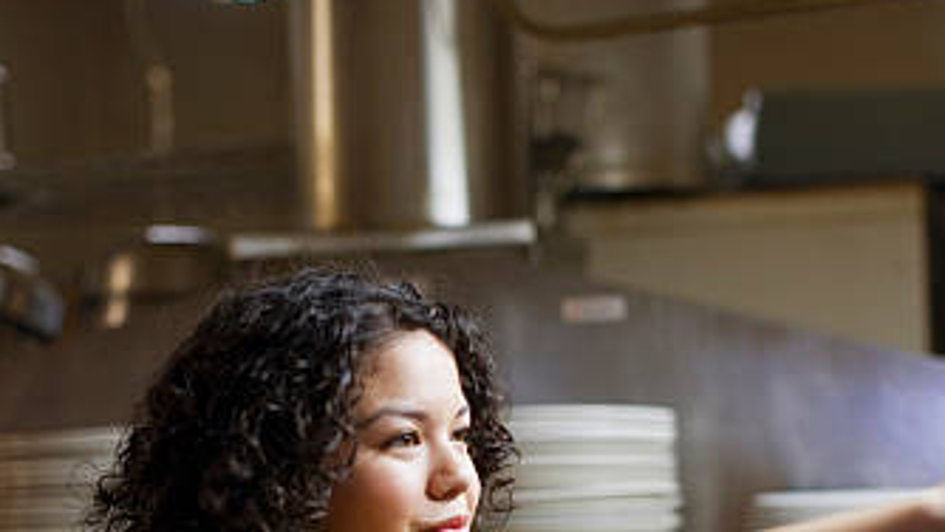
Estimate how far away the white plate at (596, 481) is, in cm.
191.2
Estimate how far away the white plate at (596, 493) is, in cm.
192.6
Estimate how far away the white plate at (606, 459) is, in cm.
191.5
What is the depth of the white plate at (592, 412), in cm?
193.8
